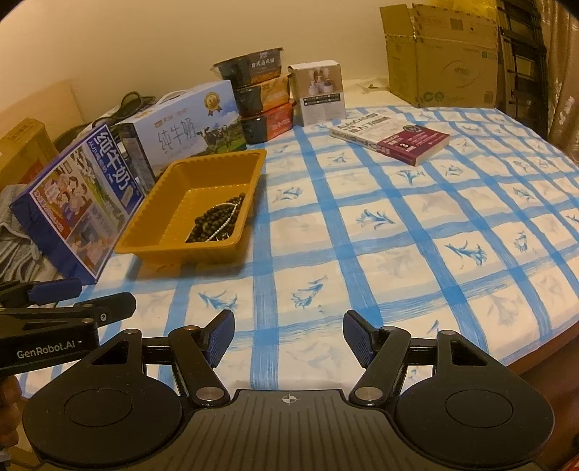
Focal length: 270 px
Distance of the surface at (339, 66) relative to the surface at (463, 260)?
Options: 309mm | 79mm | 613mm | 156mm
613mm
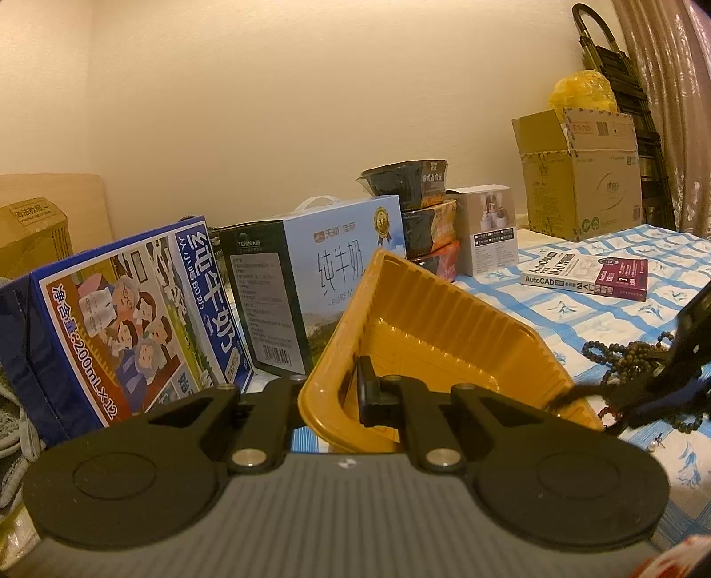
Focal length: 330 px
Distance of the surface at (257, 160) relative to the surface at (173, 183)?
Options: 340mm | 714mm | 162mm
340mm
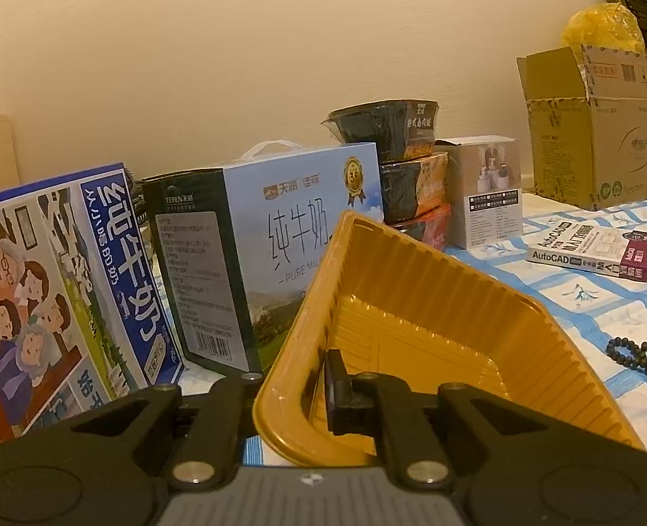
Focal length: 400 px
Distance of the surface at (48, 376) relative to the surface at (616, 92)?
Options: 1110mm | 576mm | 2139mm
1110mm
